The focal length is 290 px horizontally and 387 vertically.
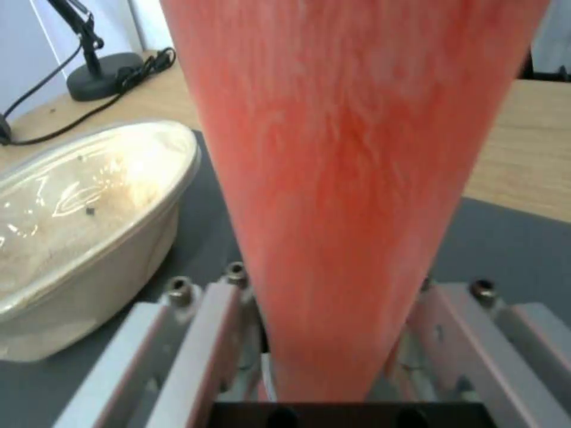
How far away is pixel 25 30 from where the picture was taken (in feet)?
2.713

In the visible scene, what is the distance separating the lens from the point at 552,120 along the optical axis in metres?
0.323

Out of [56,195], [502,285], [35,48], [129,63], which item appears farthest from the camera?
[35,48]

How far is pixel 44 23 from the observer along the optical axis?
0.855m

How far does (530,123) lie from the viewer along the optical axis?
1.059ft

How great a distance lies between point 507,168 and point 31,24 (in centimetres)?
117.3

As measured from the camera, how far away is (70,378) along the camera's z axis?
0.670 feet

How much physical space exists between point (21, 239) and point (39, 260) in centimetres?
1.8

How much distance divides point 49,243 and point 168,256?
0.097 m

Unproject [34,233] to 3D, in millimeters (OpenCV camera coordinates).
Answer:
(-215, 13, 244)

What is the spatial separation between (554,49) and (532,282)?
270.3 centimetres

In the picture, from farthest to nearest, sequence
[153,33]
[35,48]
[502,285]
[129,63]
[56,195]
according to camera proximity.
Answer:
[35,48] > [153,33] > [129,63] > [56,195] > [502,285]

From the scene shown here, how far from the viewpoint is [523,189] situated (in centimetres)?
26.2

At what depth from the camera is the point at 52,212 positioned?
0.254 metres

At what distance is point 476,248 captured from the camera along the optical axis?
229 millimetres

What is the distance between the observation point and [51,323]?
0.177 m

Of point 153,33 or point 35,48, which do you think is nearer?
point 153,33

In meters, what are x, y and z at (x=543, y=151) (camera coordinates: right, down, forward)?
(0.261, -0.048, 0.292)

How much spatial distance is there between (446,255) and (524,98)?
25.3 cm

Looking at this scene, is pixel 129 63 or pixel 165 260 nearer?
pixel 165 260

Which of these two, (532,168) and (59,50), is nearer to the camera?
(532,168)

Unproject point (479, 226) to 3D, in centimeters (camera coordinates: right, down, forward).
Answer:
(16.3, 0.8, 24.2)

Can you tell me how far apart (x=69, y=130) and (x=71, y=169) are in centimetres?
27.5
